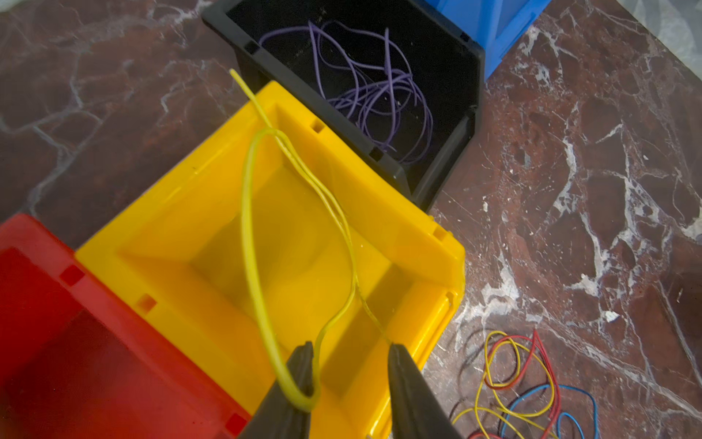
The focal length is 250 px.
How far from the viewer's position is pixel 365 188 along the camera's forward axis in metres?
0.141

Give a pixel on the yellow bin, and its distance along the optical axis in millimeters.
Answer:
[410,232], 145 millimeters

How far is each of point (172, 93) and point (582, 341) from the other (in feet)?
1.376

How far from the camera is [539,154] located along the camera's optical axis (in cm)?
26.8

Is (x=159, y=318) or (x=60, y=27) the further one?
(x=60, y=27)

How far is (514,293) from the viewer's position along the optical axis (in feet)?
0.743

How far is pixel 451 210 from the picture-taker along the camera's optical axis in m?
0.232

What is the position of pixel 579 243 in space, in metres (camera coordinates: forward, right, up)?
(0.253, 0.237, -0.024)

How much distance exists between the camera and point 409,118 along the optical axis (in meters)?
0.240

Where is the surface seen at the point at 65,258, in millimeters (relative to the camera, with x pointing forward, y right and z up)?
(102, -118, -16)

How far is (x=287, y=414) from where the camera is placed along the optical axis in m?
0.064

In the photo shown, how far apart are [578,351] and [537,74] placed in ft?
0.933

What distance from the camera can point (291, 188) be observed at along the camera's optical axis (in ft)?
0.667

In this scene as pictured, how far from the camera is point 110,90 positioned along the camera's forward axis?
0.195m

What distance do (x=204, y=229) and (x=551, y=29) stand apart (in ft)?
1.493

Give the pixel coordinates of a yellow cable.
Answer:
[248,228]

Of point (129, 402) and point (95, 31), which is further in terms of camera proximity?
point (95, 31)

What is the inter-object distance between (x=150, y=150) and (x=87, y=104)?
0.188 ft

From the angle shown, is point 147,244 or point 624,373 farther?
point 624,373
